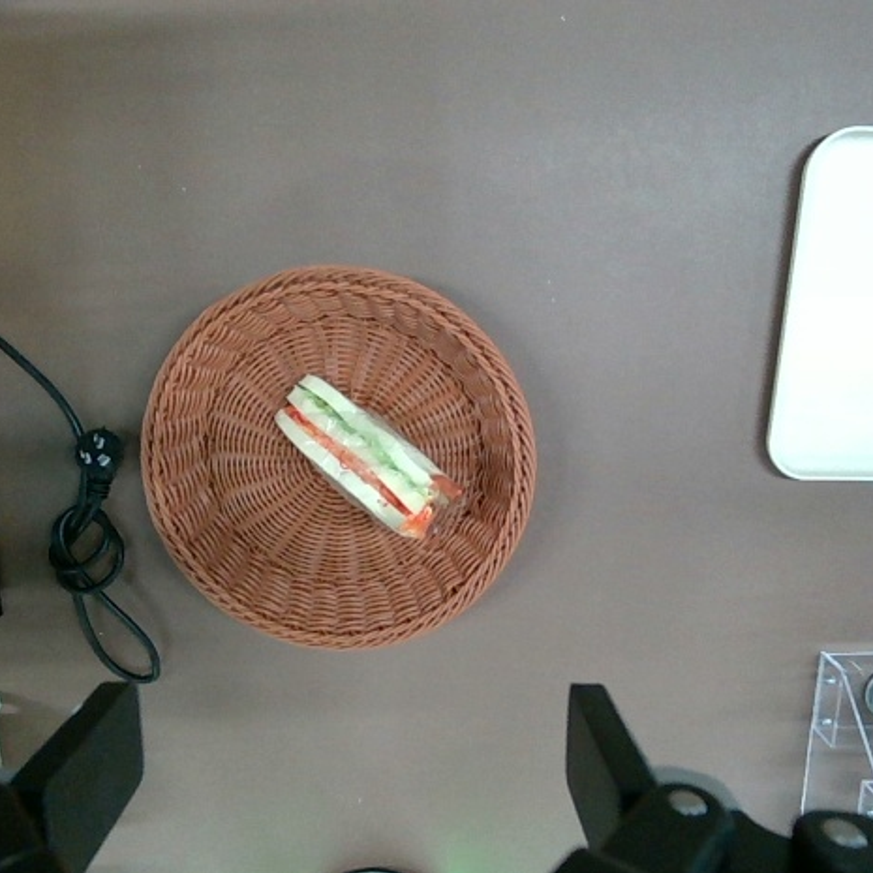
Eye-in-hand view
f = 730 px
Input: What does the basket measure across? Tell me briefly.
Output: roughly 11.5 in
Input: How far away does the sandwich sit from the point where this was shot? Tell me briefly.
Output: About 19.4 in.
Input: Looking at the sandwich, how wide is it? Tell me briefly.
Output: Close to 2.0 in.
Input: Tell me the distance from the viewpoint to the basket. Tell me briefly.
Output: Estimated at 23.3 in.
